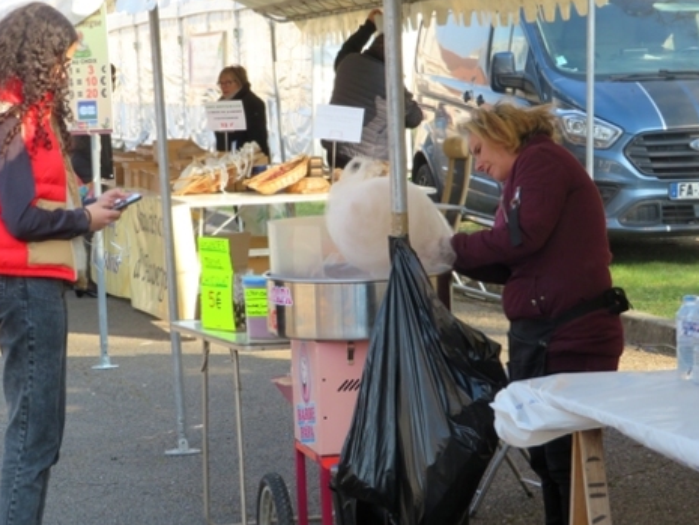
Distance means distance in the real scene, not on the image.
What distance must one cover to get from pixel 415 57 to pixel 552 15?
7239 millimetres

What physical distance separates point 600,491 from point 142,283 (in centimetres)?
740

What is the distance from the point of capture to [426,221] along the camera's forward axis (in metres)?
4.41

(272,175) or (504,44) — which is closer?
(272,175)

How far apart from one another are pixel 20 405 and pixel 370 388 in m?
1.18

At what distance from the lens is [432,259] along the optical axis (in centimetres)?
442

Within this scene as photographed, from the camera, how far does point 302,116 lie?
18080 mm

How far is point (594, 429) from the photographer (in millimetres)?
3628

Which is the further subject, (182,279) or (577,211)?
(182,279)

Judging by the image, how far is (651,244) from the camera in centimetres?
1283

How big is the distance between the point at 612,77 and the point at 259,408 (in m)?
5.18

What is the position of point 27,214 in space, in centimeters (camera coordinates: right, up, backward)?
(-99, 15, -422)

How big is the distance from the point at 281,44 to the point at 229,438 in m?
11.4

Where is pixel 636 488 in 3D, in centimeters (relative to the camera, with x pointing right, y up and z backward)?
(120, -94, -577)

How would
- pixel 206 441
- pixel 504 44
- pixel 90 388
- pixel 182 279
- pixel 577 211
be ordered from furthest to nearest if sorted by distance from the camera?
pixel 504 44, pixel 182 279, pixel 90 388, pixel 206 441, pixel 577 211

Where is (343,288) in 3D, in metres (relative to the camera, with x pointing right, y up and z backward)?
(-0.02, -0.08, -4.28)

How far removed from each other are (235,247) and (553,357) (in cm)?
270

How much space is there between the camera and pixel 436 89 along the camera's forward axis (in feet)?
41.6

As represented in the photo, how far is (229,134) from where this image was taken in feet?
38.7

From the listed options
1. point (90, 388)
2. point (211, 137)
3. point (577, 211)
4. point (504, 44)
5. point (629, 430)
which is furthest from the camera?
point (211, 137)

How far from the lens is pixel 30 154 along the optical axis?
4.29m

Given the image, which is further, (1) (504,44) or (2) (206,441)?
(1) (504,44)

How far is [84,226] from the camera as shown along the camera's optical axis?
14.3 ft
